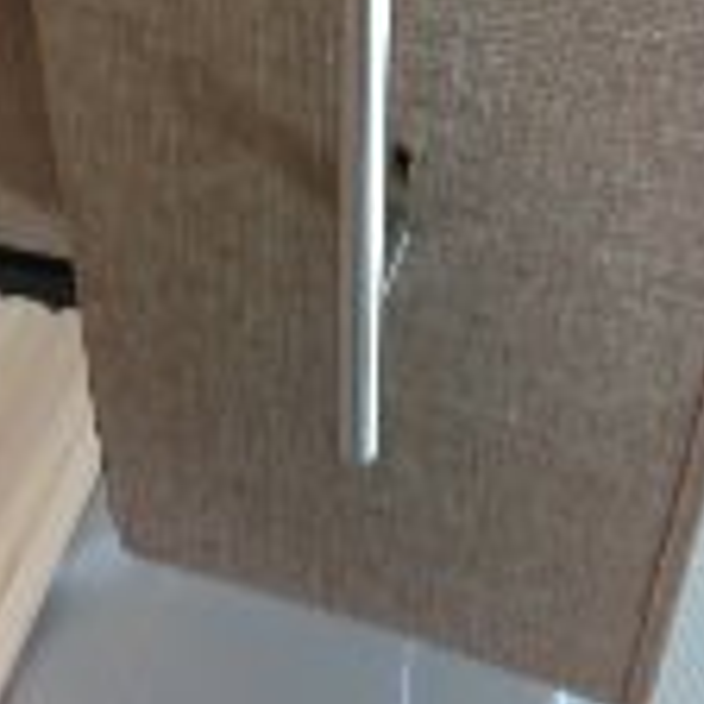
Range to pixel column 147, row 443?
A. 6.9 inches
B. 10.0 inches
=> B. 10.0 inches
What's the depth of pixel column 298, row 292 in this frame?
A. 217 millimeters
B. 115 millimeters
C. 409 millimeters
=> A. 217 millimeters
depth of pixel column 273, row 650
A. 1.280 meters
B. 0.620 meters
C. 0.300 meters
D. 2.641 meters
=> B. 0.620 meters
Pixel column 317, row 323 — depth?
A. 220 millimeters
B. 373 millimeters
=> A. 220 millimeters
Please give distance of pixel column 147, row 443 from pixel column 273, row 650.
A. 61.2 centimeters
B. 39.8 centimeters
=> B. 39.8 centimeters
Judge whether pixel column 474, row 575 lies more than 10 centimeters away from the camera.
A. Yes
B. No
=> A. Yes
